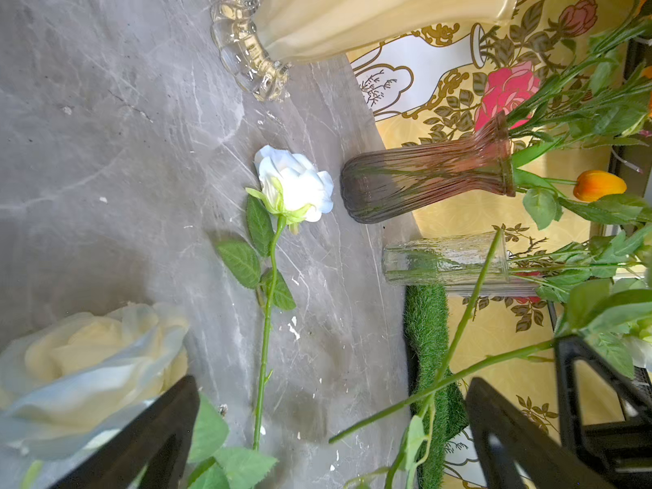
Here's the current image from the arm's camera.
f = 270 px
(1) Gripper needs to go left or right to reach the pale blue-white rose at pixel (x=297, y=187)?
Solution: left
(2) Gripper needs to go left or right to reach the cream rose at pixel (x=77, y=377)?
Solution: left
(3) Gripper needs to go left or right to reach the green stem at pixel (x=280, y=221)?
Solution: left
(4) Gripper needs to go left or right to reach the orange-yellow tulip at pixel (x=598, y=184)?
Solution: right
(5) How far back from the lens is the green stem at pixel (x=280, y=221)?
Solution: 269 mm
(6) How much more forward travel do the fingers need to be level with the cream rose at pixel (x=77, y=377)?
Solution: 9 mm
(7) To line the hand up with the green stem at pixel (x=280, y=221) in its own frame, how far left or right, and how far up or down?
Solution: 46 mm left, 20 mm down
